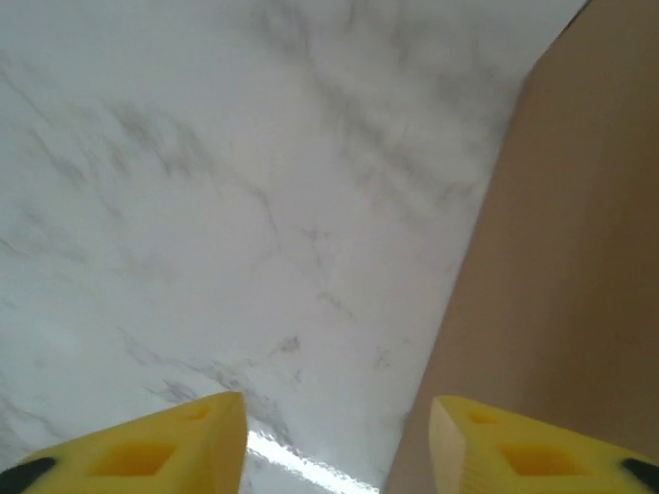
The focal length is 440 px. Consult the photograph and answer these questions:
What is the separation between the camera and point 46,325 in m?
0.30

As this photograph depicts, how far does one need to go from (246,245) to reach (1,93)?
20.5cm

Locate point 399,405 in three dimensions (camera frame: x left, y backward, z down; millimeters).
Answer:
(-43, -266, 97)

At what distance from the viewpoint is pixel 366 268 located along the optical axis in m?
0.27

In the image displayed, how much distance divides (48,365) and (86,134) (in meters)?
0.16

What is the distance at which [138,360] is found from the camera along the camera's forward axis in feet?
0.95

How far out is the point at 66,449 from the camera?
0.07 m

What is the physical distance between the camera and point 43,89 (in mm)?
300

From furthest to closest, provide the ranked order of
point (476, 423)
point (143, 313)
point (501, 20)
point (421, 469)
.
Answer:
point (143, 313) > point (501, 20) > point (421, 469) > point (476, 423)

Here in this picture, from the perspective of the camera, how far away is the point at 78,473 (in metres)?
0.06

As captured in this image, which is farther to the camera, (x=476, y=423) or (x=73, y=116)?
(x=73, y=116)

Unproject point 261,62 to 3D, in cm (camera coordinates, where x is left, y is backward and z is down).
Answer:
(4.3, -27.9, -11.8)

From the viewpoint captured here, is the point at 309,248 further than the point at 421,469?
Yes

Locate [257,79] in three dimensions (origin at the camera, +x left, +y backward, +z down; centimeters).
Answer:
(4.6, -28.0, -10.7)

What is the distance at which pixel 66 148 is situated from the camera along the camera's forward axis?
11.70 inches

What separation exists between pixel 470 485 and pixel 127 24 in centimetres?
33.1

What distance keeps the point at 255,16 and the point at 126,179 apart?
13.6cm

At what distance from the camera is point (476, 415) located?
0.08m

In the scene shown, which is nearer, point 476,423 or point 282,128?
point 476,423

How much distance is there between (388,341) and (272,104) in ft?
0.54

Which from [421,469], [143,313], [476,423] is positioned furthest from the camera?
[143,313]

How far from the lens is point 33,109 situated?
30.1cm

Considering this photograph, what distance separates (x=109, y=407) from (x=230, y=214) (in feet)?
0.50
